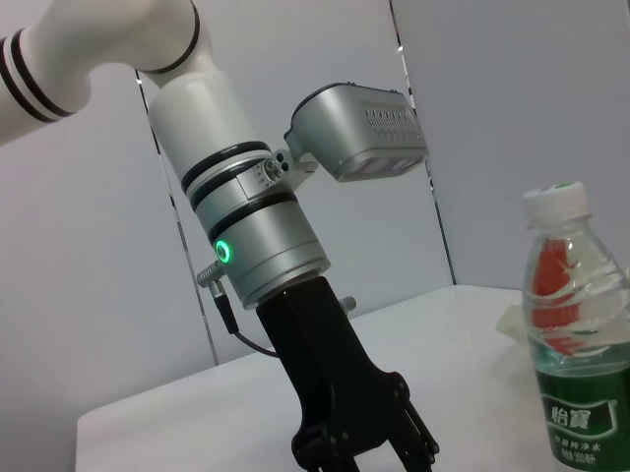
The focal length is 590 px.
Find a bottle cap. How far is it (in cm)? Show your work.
Position in the image: (563, 202)
Edges: (551, 187), (560, 222)
Span in pixels = √((560 − 551)² + (222 − 187)²) = 36 px
True span ≈ 1.9 cm
Depth = focal length × true span ÷ span in pixels = 590 × 1.9 ÷ 36 = 31.1 cm
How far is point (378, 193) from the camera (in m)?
0.953
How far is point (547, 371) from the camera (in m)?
0.321
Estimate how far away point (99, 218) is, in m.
0.822
